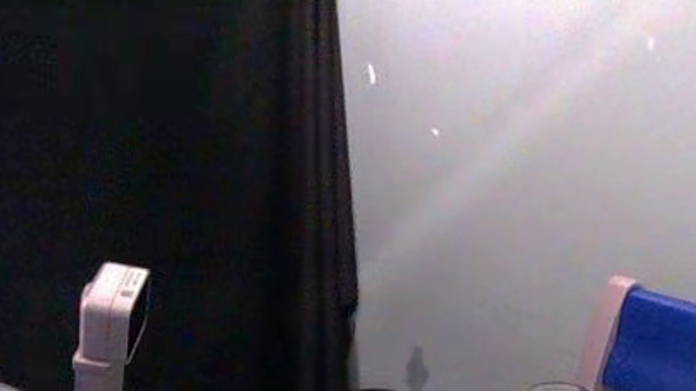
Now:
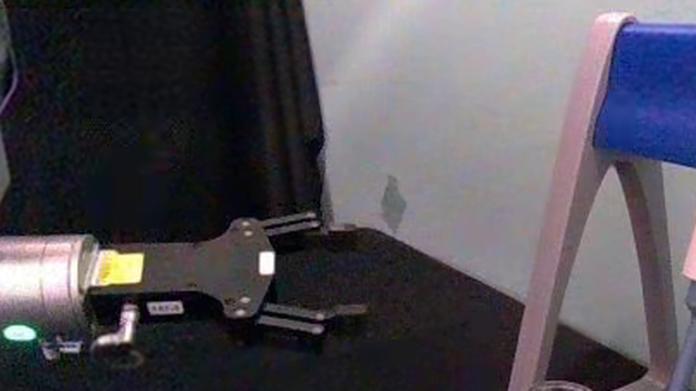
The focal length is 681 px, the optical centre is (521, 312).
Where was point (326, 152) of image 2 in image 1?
[358, 315]
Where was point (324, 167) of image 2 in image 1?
[354, 330]
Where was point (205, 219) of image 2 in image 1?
[242, 373]
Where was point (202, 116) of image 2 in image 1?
[252, 282]
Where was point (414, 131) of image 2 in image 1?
[442, 314]
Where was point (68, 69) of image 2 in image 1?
[143, 241]
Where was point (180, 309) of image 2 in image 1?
out of view
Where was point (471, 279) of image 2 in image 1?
out of view
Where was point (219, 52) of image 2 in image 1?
[274, 228]
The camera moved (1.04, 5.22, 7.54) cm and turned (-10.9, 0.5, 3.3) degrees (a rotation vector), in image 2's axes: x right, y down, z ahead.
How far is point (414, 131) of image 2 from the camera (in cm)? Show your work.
Same point in image 1: (442, 314)
Lens distortion: small
Without the rotation = (442, 314) rotated by (10.9, -0.5, -3.3) degrees = (431, 188)
Parallax in y = 188 - 131 = 57 px
Pixels from centre = 188 - 312 = -124 px
Depth = (focal length · move down - pixels from centre · move ahead) / parallax = (681 · 5.22 - (-124) · 7.54) / 57 = (3554.82 - (-934.96)) / 57 = 4489.78 / 57 = 78.8 cm
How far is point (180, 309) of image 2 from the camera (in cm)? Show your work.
Same point in image 1: out of view, so can't triangulate
Estimated depth ≈ 38.0 cm
